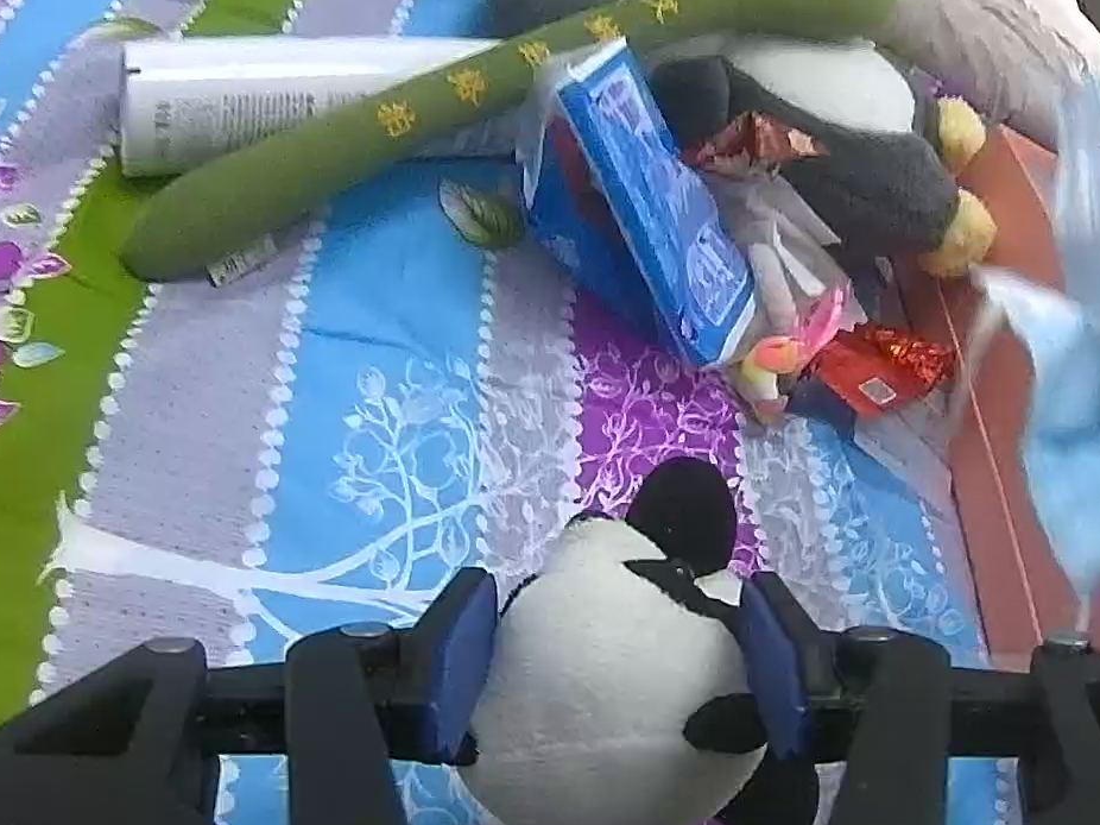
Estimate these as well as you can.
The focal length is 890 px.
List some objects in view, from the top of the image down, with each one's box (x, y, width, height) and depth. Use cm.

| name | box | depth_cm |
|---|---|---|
| white cylindrical tube | [120, 36, 396, 141] | 32.8 |
| blue snack package | [523, 40, 233, 327] | 35.2 |
| red candy wrapper | [683, 112, 141, 63] | 41.9 |
| red candy wrapper | [810, 323, 147, 93] | 43.8 |

